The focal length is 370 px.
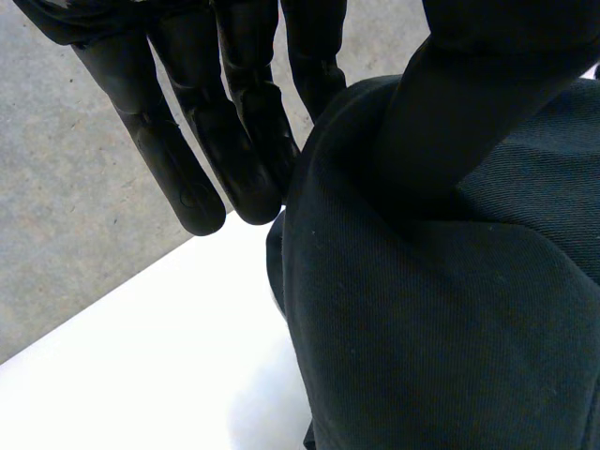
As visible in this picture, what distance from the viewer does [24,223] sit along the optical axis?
0.575 metres

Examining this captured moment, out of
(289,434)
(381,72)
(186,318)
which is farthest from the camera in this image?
(381,72)

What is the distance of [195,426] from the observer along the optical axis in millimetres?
379

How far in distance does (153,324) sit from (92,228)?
218 mm

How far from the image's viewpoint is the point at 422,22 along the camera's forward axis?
86.3 centimetres

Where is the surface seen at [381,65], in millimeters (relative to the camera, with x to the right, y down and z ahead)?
(184, -374, 839)

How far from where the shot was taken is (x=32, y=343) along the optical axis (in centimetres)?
60.6

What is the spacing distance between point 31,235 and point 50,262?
0.051 m

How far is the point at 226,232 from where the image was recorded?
0.685 metres

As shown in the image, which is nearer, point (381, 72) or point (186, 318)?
point (186, 318)

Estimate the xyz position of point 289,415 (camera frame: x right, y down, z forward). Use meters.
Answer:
(-0.011, 0.183, 0.357)

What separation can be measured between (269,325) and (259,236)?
21.3cm

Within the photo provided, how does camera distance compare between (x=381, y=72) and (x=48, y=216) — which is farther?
(x=381, y=72)

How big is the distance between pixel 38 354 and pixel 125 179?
0.302 meters

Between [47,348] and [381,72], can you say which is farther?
[381,72]

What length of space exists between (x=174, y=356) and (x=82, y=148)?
37.2 cm

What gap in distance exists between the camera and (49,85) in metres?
0.550

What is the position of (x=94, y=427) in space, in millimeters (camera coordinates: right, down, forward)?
(-234, 225, 412)

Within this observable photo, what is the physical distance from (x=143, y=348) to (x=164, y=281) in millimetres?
139

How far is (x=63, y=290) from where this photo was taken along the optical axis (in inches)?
24.29

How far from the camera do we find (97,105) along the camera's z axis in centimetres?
58.7

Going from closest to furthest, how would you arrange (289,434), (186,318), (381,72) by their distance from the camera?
(289,434), (186,318), (381,72)

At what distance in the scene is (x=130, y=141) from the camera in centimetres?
62.3
